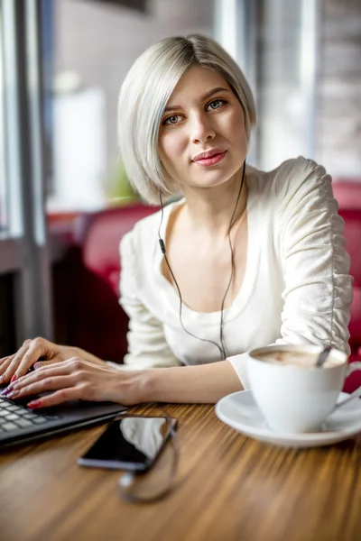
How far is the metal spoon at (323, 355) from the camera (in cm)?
84.6
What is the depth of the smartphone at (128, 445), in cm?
82.5
